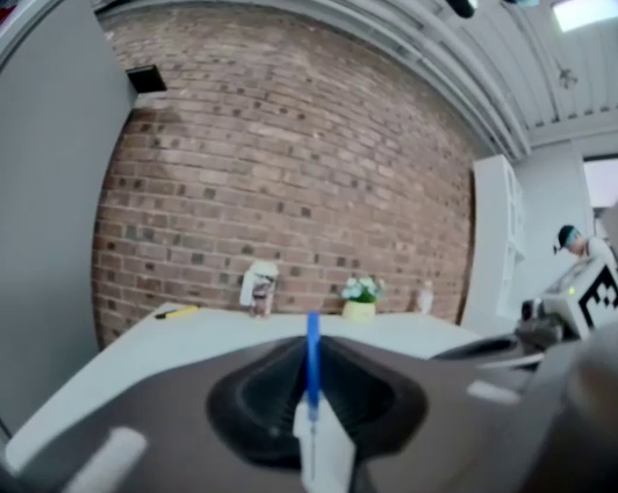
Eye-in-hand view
camera to the scissors at (313, 353) distance pls
A rough figure will do. Don't use digits. -> ten centimetres
Please compute the straight-line distance between the scissors at (313, 353) and the point at (166, 131). A rough figure will do. Don't use digits. -> eighty-three centimetres
How far back is the point at (166, 131) relative to the point at (162, 324), as seen by the camera? A rough figure will do. Don't use digits. -> twelve centimetres
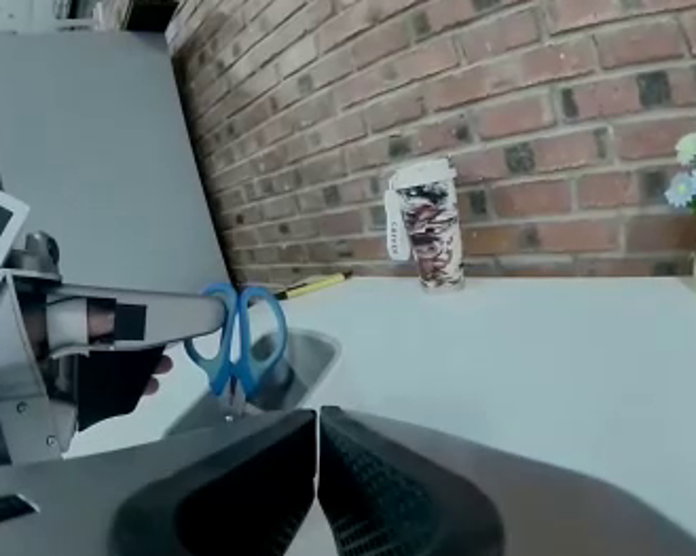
camera to the point at (460, 415) distance pls
A rough figure will do. Don't use digits. -> twenty-four centimetres
Please compute the straight-line distance between the point at (515, 263) and the point at (41, 106). A rough figure will do. Don't use digits. -> ninety-eight centimetres
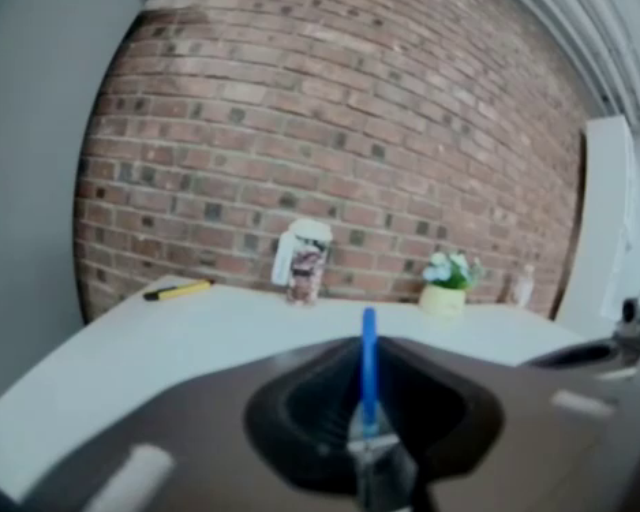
camera to the blue handle at (366, 365) distance pls
A rough figure will do. Don't use digits. -> ten centimetres
Please compute the straight-line distance between the blue handle at (366, 365) and the point at (420, 313). A rough figure will do. Don't use digits. -> forty-eight centimetres
